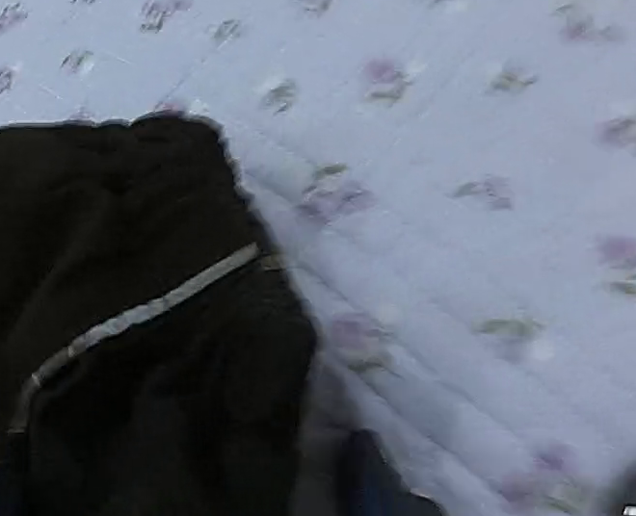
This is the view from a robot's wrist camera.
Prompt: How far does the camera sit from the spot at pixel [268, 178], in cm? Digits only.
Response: 13.7

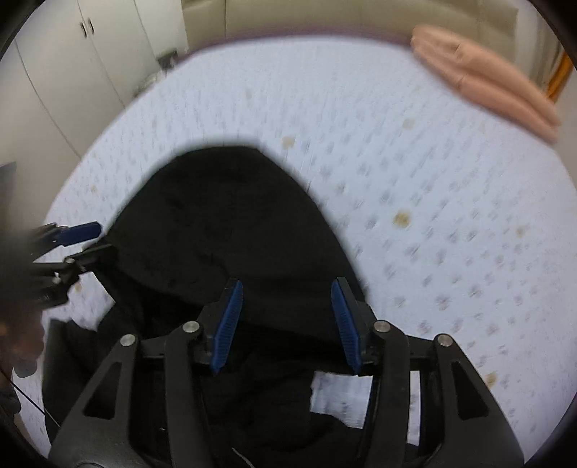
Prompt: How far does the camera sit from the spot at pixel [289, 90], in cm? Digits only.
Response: 43.2

